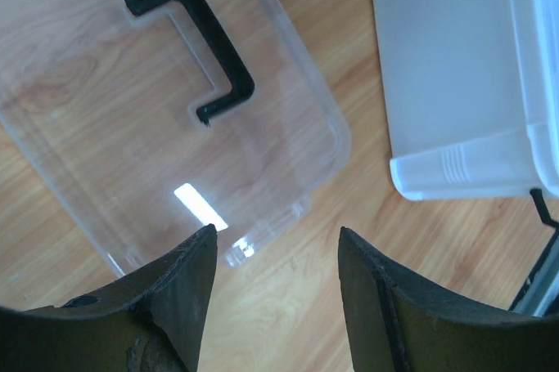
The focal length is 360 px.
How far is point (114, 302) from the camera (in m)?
0.073
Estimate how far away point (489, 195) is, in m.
0.219
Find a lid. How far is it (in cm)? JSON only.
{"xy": [178, 136], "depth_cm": 21.7}
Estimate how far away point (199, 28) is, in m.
0.224
